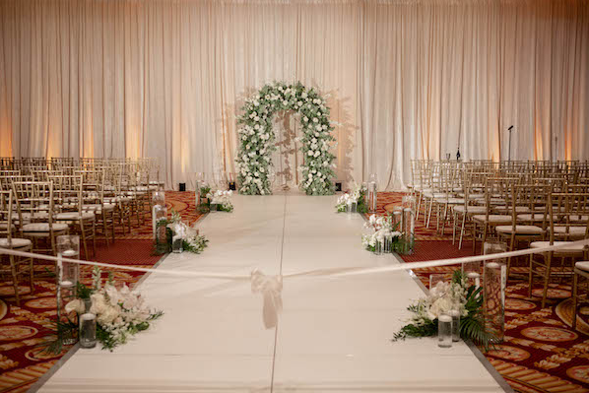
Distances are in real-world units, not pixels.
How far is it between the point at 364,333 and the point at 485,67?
509 inches

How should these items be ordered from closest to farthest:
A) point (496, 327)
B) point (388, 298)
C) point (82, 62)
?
point (496, 327) < point (388, 298) < point (82, 62)

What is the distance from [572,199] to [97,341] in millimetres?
4964

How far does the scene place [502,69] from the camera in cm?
1561

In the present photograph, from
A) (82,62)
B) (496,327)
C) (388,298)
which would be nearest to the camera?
(496,327)

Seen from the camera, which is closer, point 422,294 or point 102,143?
point 422,294

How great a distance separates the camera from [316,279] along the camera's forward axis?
5.72m

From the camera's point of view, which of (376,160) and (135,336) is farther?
(376,160)

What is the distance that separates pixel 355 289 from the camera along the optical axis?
211 inches

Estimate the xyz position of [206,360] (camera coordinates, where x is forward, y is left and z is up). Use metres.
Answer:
(3.70, 0.54, -0.99)

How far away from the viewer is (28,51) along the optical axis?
1529cm

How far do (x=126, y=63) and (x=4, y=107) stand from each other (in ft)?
10.9

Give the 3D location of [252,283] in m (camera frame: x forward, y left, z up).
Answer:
(3.49, 0.24, -0.50)

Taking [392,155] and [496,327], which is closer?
[496,327]

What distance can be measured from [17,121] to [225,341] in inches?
533

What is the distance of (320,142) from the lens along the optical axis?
44.4 feet

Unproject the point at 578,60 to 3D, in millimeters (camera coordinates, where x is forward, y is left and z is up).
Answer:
(15630, -7301, 3493)

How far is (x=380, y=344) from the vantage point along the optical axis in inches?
156

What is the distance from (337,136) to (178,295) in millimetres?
11033

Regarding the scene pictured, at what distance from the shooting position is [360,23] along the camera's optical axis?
50.4 ft

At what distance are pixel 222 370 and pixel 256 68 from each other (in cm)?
1261

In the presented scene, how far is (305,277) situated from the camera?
579cm

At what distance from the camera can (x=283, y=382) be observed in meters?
3.36
